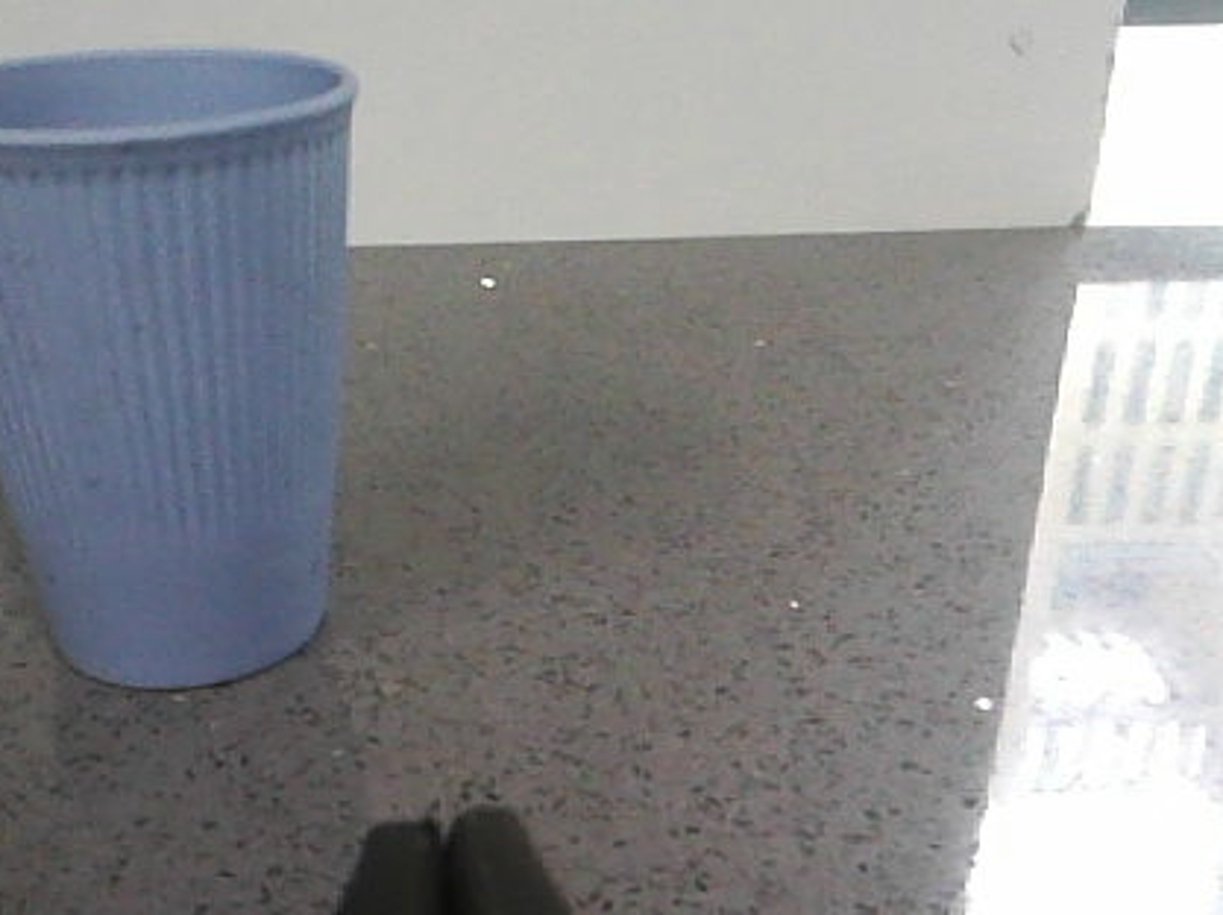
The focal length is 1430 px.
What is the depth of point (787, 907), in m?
0.22
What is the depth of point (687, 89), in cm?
51.8
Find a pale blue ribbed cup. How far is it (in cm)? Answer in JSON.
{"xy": [127, 212], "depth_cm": 21.9}
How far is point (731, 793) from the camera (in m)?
0.24
